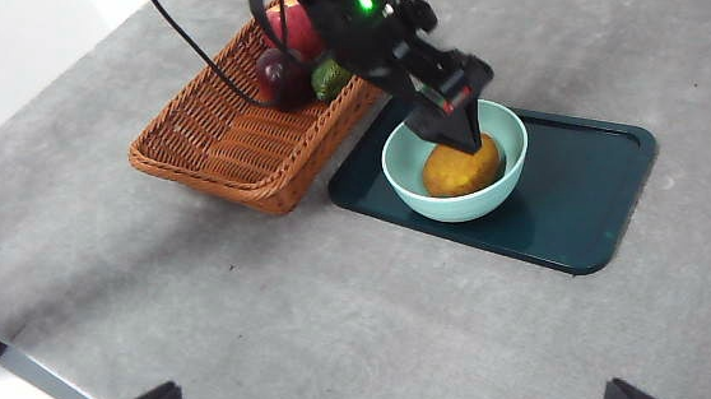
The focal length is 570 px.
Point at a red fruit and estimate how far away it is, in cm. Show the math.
Location: (284, 84)
Edge pixels: (270, 100), (296, 62)
Size in the image = √((296 - 270)² + (100 - 62)²) = 46 px
Actual size ≈ 5.0 cm
Distance = focal length · actual size / size in the image = 570 · 5.0 / 46 = 62.0 cm
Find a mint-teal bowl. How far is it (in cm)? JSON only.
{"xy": [405, 153], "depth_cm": 50.5}
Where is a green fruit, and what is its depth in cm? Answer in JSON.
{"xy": [329, 77], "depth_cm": 57.9}
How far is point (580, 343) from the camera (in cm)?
40.9
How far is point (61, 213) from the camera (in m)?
0.629
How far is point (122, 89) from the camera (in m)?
0.755
